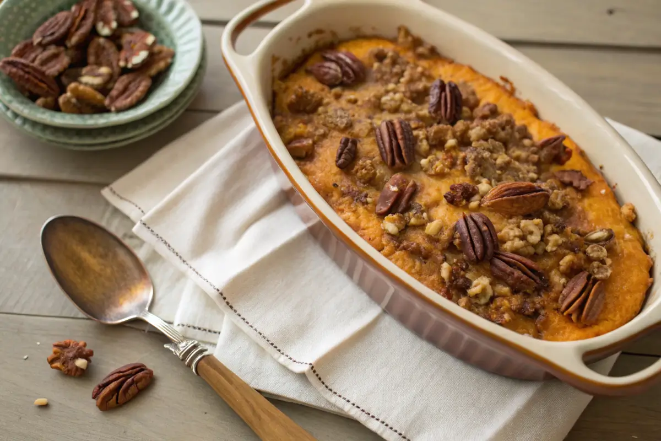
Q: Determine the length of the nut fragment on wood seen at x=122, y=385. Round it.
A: 3 cm
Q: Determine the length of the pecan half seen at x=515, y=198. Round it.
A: 4 cm
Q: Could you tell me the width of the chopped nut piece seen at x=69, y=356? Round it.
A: 2 cm
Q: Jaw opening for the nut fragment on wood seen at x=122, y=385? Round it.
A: 2 cm
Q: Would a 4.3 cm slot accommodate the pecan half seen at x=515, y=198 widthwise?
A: yes
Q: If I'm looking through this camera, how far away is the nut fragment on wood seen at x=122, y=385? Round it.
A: 48 cm
